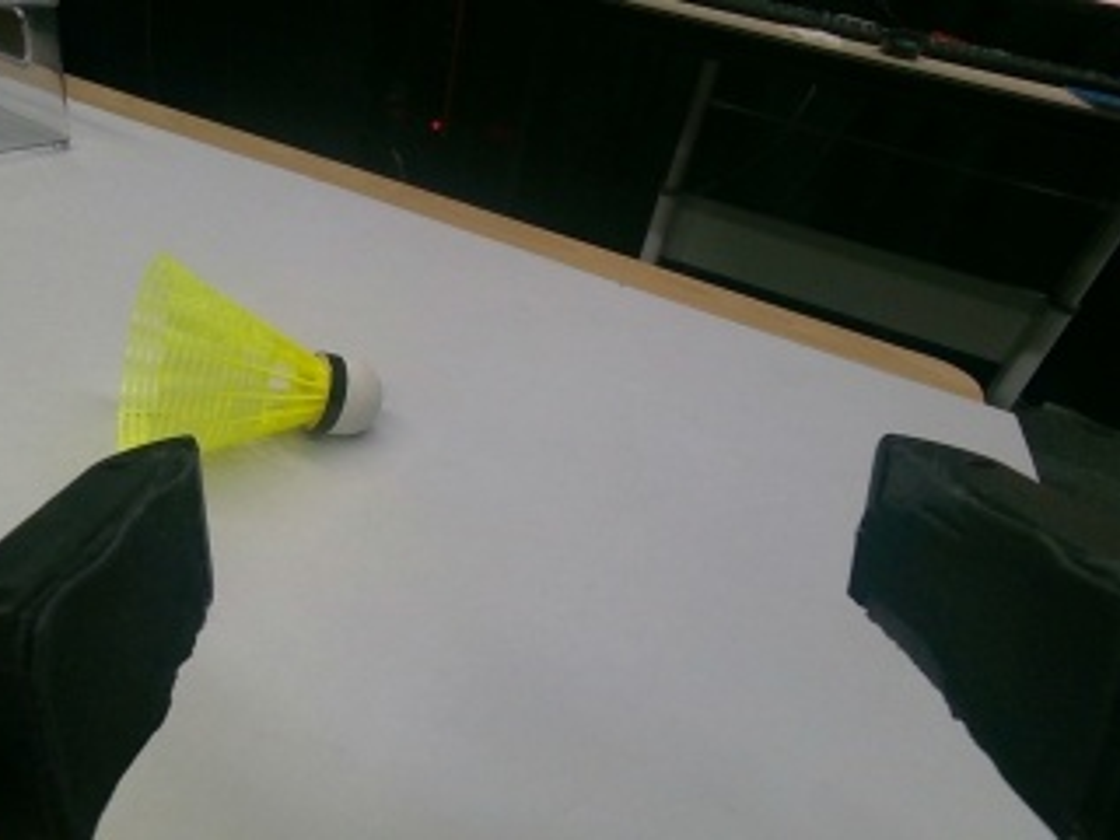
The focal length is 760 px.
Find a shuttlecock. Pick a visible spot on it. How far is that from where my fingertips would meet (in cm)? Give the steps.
Where the fingertips would meet: at (524, 464), depth ≈ 11.2 cm
Shuttlecock: at (225, 383), depth ≈ 22.5 cm
Forward = object depth - fingertip depth = 22.5 - 11.2 = 11.3 cm
Right of the fingertips ≈ -7.9 cm
Down from the fingertips ≈ -1.7 cm
Straight-line distance = √(forward² + right² + down²) = √(11.3² + (-7.9)² + (-1.7)²) = 13.9 cm
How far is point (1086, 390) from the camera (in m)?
1.709
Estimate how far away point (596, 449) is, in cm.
28.2
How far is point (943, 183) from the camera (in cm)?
147.1
